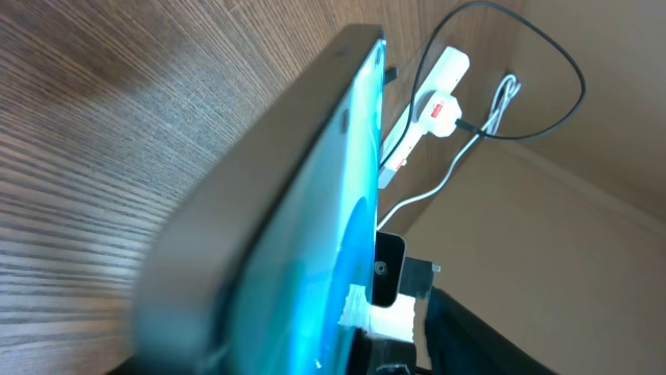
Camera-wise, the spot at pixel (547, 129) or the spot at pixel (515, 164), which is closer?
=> spot at pixel (547, 129)
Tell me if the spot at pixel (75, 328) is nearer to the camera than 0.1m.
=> no
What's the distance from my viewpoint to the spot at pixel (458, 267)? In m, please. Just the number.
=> 0.817
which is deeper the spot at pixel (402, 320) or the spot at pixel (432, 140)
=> spot at pixel (432, 140)
